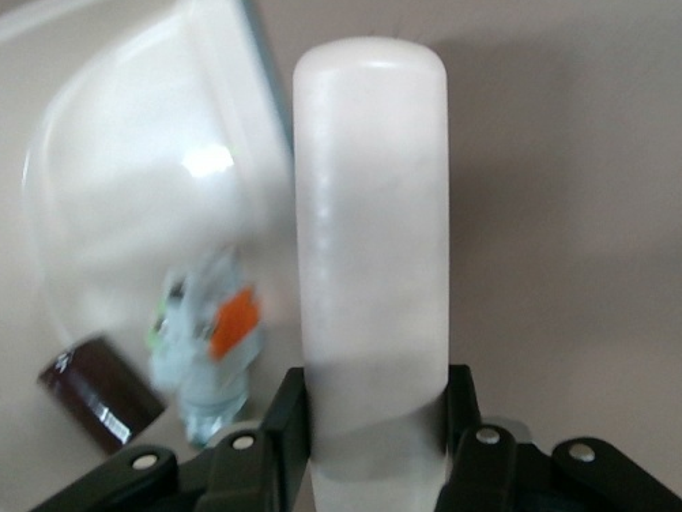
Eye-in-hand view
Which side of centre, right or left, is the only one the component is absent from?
right

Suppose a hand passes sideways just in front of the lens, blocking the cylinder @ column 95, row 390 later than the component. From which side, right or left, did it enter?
right

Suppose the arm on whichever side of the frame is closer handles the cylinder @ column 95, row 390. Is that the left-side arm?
yes

